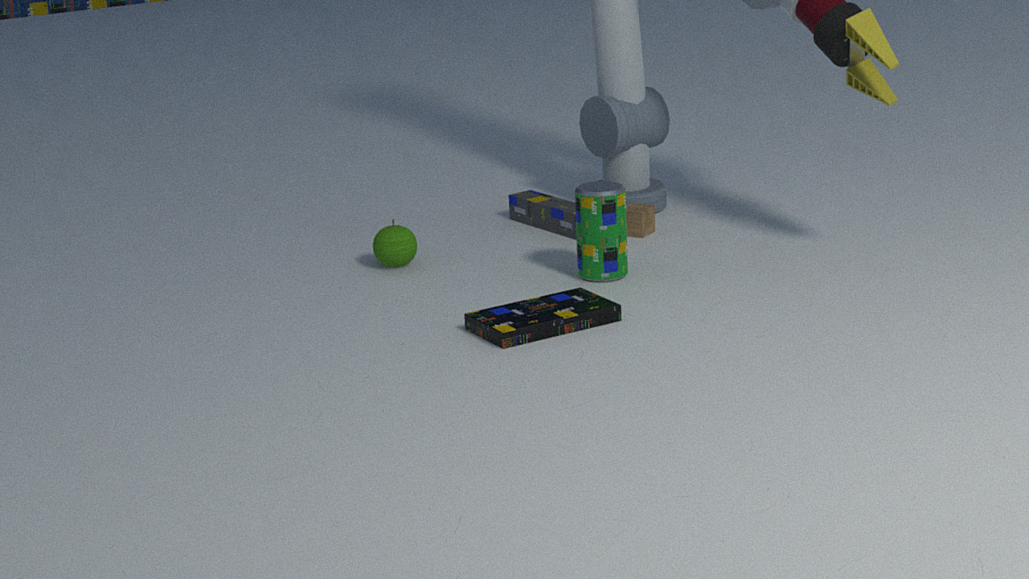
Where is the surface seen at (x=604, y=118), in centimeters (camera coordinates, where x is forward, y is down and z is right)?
(263.4, -24.8, 13.1)

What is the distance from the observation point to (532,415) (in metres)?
1.925

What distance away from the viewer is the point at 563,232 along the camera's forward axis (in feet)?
8.475

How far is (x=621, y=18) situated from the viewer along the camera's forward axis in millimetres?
2611

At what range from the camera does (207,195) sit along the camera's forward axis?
2914 mm

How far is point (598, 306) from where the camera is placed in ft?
7.219

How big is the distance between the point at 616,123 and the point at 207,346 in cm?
73.5

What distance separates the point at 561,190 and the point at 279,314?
679mm

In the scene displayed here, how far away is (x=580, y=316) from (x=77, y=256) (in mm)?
832

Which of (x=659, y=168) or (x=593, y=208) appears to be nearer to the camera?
(x=593, y=208)

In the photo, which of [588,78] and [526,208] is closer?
[526,208]

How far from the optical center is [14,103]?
12.293 ft

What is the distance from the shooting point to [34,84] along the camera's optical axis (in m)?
3.941

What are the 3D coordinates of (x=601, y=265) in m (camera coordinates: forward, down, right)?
(2.354, -0.031, 0.113)

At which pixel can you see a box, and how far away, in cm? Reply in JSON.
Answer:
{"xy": [543, 212], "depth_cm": 261.3}

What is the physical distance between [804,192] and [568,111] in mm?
759

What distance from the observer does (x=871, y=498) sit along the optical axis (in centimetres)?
168.4

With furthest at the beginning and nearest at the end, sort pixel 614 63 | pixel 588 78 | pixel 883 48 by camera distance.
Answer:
pixel 588 78, pixel 614 63, pixel 883 48
